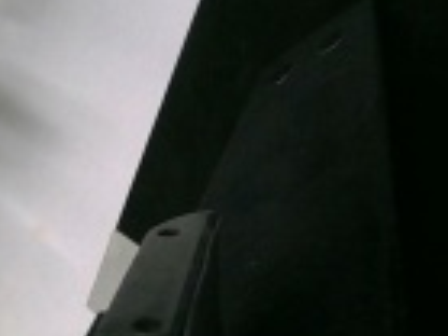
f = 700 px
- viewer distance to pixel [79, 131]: 0.265 meters
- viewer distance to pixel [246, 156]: 0.167 meters
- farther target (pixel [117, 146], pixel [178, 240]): pixel [117, 146]
